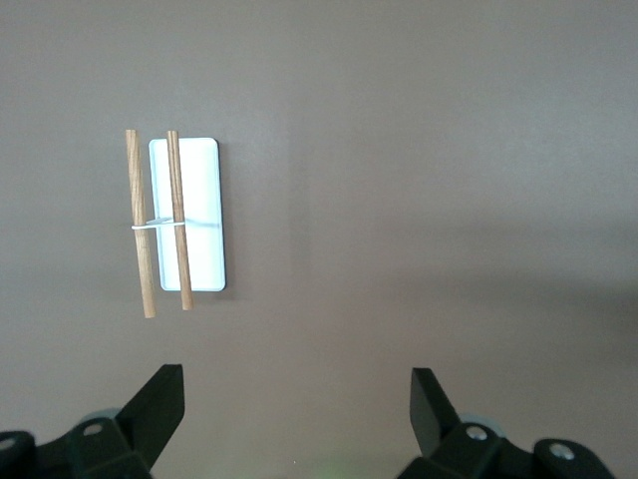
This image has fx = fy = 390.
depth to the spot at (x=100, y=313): 649 millimeters.
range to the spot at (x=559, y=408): 630 millimeters.
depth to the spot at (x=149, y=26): 567 millimeters.
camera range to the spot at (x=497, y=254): 594 millimeters.
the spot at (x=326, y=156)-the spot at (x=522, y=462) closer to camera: The spot at (x=522, y=462).
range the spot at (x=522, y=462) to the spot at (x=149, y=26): 676 millimeters.
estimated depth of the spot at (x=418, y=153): 576 millimeters.
